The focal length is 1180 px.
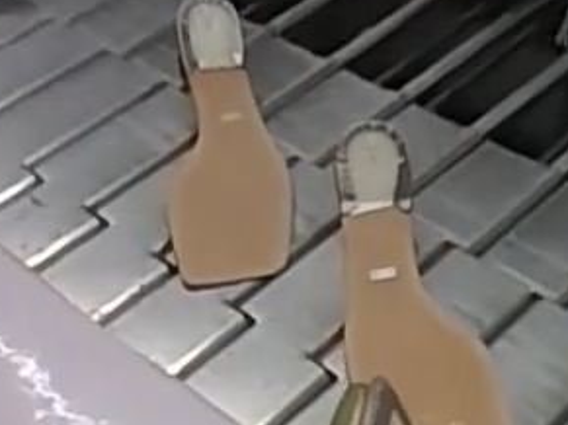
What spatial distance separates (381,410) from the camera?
0.458 m

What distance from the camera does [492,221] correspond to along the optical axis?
73.1 cm

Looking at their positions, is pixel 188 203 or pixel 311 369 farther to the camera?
pixel 188 203

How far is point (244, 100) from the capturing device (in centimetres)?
81.0

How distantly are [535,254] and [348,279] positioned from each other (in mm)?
115

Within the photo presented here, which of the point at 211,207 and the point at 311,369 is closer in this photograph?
the point at 311,369

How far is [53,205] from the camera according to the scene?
765 millimetres

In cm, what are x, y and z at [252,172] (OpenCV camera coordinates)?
(-2.0, -2.5, 76.1)

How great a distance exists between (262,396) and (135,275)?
4.71 inches

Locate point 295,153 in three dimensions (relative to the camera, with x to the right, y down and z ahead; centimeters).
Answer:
(0.8, -3.9, 79.5)

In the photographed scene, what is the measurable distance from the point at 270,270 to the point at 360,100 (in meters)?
0.177

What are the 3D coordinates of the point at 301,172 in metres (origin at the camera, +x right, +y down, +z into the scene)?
(0.012, -0.026, 0.790)

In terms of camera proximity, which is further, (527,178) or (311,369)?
(527,178)

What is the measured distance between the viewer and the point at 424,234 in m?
0.729

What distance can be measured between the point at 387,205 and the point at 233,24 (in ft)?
0.628

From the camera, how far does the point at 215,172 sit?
763 millimetres

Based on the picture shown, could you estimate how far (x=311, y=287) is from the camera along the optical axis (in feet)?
2.278

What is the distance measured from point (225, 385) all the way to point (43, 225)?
185mm

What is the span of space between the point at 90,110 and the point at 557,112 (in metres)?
0.541

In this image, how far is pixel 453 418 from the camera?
618 mm

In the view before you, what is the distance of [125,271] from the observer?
2.350 feet
